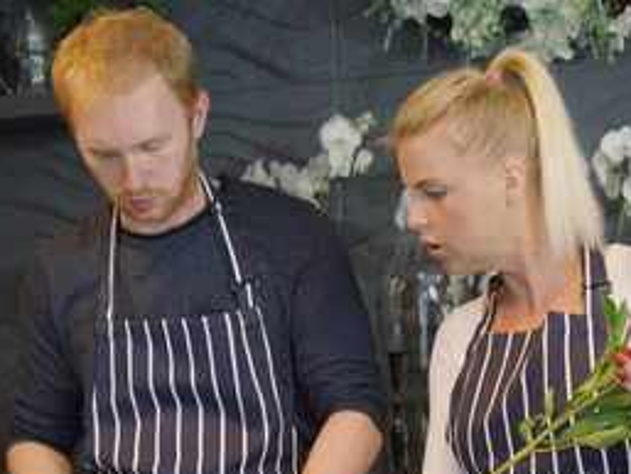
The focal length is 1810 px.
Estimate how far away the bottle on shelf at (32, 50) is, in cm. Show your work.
Opposite edges: (29, 8), (26, 92)
Actual size ≈ 18.1 cm
Apparent size = √((29 - 26)² + (92 - 8)²) = 84 px
Distance = focal length · actual size / apparent size = 1810 · 18.1 / 84 = 390.0 cm
